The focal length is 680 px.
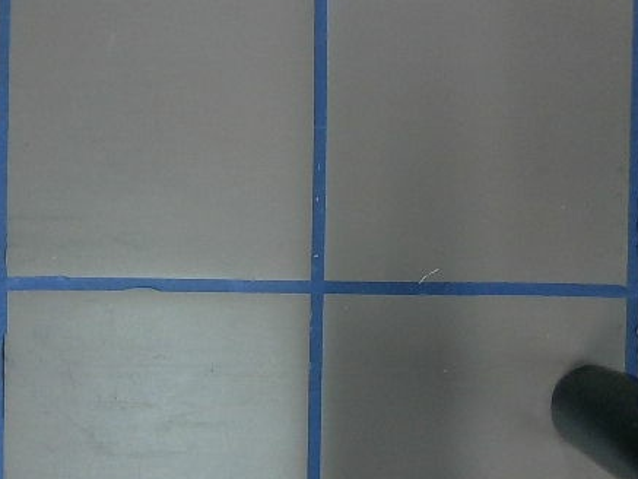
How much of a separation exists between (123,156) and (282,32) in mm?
154

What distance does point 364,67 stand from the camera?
0.52m

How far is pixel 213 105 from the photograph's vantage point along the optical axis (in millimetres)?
516

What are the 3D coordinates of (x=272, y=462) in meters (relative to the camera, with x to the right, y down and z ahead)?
(-0.036, 0.170, 0.511)

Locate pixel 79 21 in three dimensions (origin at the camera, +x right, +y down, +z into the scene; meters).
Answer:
(-0.183, -0.166, 0.513)

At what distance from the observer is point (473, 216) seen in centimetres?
52.1

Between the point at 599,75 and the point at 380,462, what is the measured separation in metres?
0.34

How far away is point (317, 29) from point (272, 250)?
0.564 feet

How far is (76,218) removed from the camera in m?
0.51

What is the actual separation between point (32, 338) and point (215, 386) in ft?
0.47

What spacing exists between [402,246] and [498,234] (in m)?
0.07

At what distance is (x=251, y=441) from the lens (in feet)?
1.68

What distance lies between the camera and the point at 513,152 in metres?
0.52

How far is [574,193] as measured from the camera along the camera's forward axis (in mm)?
524

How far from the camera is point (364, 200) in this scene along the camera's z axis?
20.39 inches

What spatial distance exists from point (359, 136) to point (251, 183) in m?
0.09

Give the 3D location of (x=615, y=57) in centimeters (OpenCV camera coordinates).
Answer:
(22.7, -13.9, 52.7)

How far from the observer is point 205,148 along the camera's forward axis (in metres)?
0.52
